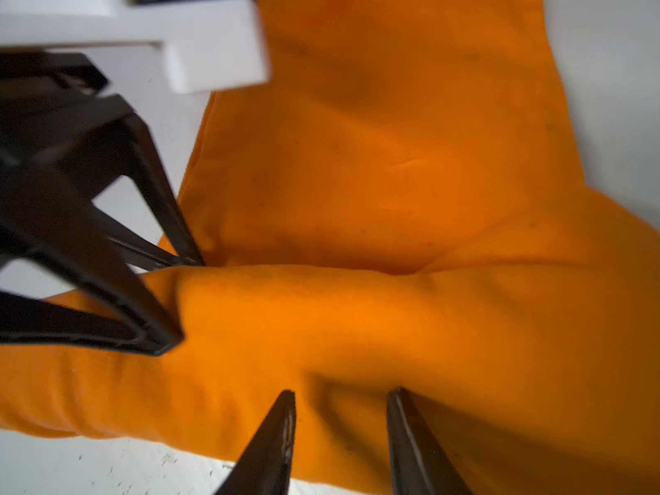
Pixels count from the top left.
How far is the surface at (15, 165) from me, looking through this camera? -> About 7.0 cm from the camera.
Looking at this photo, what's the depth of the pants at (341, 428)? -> Depth: 10.1 cm.
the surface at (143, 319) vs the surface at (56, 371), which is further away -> I think the surface at (56, 371).
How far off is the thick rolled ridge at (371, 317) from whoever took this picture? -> The depth is 10.2 cm.
